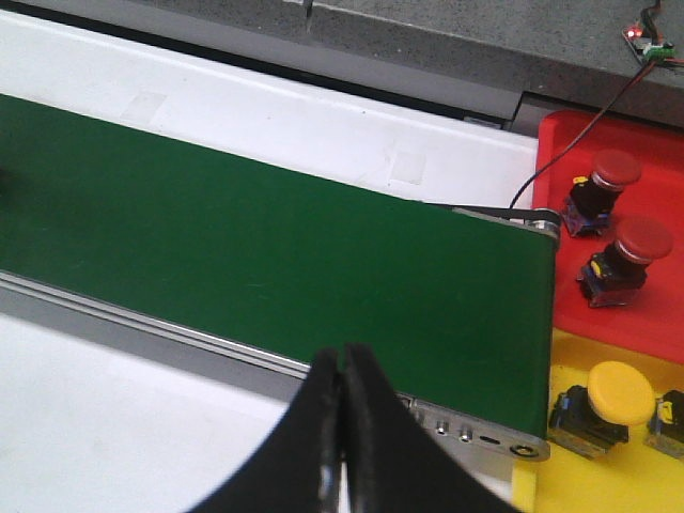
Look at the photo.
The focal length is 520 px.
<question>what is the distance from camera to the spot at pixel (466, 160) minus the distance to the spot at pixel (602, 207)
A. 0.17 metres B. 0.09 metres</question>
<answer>B</answer>
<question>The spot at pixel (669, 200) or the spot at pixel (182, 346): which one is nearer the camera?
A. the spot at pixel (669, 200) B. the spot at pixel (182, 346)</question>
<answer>B</answer>
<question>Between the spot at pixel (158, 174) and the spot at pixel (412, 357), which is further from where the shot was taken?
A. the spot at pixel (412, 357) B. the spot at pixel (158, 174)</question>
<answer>B</answer>
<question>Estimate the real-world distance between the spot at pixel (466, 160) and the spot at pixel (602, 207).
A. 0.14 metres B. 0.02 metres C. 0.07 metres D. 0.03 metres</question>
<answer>A</answer>
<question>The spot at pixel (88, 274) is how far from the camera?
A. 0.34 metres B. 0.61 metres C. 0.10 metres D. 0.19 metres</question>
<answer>A</answer>
